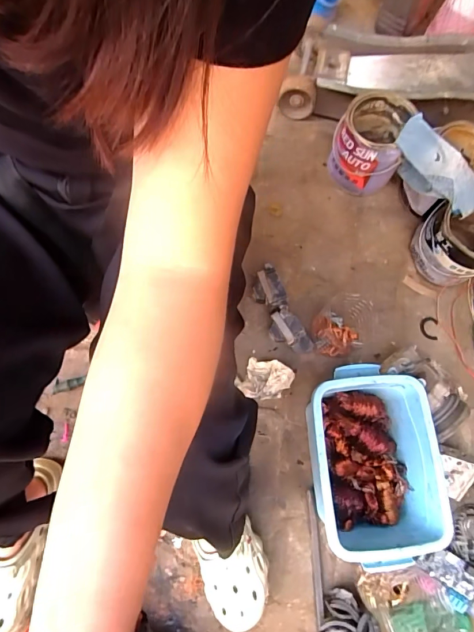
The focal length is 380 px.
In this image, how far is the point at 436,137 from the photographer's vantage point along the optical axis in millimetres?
764

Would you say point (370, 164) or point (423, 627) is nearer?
point (423, 627)

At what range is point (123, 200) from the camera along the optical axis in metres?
0.411

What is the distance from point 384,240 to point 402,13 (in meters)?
0.634

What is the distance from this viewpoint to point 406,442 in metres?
0.658

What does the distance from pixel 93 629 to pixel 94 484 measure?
2.47 inches

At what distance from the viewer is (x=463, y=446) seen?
756 mm

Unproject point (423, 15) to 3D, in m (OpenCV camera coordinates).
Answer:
(0.521, -0.836, 1.048)

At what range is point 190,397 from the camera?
244mm

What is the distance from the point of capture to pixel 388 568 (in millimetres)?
567

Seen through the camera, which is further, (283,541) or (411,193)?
(411,193)

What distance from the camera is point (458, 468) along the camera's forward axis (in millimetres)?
683

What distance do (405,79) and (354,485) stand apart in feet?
3.014

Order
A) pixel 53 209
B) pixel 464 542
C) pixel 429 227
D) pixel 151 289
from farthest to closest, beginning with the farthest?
pixel 429 227
pixel 464 542
pixel 53 209
pixel 151 289

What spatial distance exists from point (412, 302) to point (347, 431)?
14.76 inches

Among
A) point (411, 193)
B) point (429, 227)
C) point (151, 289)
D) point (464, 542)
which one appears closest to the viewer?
point (151, 289)

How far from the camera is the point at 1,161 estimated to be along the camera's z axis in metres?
0.399

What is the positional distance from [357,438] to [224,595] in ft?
1.098

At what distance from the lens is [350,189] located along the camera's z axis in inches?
35.80

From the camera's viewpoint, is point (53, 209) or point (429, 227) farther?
point (429, 227)

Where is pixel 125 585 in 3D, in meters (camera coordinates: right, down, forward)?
(-0.055, 0.132, 0.184)

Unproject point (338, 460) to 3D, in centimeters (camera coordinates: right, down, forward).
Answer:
(18.2, 25.8, 65.7)

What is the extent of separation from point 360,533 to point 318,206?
710mm
